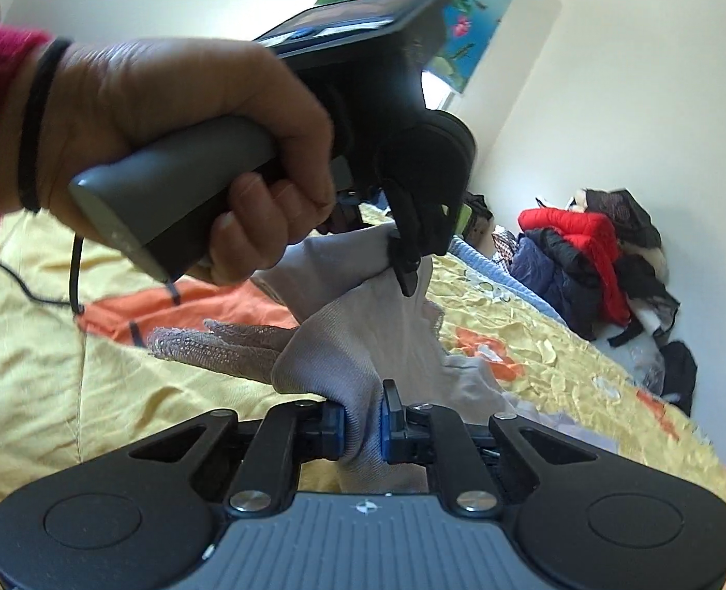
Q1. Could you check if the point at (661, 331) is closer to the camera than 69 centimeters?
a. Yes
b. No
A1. b. No

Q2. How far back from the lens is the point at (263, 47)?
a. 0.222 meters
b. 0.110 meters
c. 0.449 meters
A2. b. 0.110 meters

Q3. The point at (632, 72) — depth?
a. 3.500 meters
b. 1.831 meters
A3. b. 1.831 meters

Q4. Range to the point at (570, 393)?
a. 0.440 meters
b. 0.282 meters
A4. a. 0.440 meters

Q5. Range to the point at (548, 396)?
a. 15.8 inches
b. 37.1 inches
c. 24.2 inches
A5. a. 15.8 inches

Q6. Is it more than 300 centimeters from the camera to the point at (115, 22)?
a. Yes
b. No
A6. b. No

